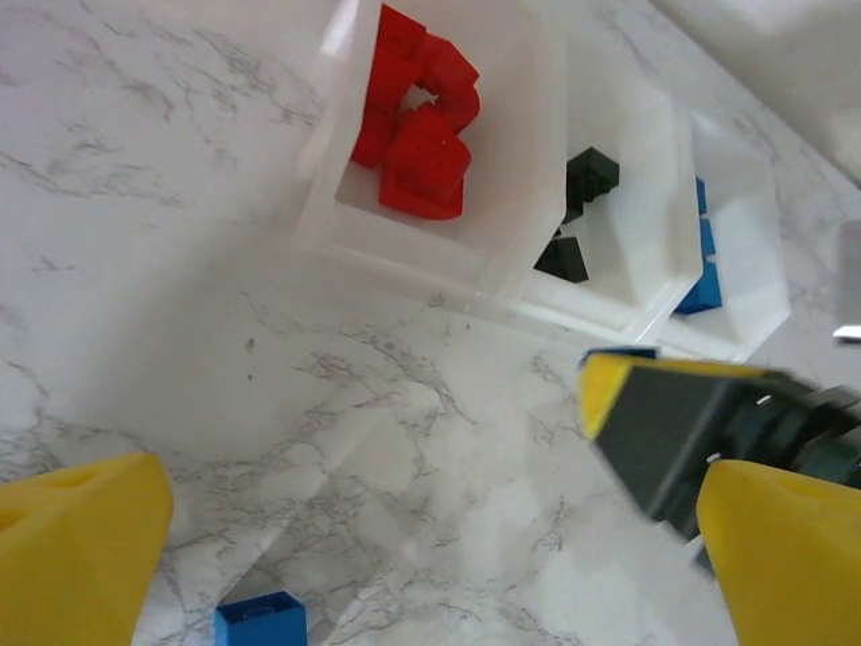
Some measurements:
the blue lego @ x=271, y=619 lateral side = left
the blue lego @ x=271, y=619 up/down offset (gripper frame) (inches; positive means up) = -5.4
the blue lego @ x=271, y=619 depth (inches) = 8.4
